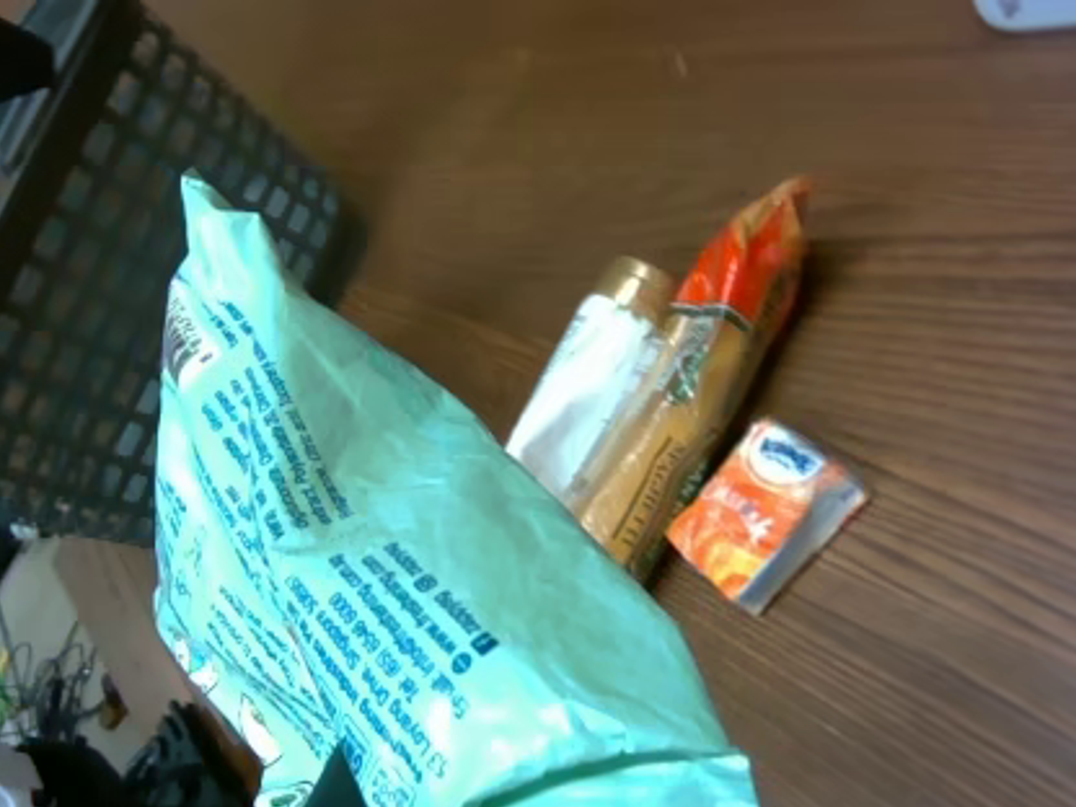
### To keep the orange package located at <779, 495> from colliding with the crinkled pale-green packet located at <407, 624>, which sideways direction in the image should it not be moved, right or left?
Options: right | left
left

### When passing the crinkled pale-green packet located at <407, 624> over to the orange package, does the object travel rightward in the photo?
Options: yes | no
yes

